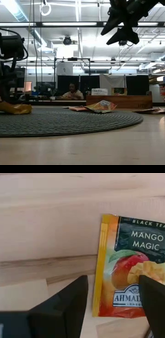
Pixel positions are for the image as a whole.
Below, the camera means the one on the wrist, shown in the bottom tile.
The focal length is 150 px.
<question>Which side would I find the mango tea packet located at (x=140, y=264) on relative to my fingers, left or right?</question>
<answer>right</answer>
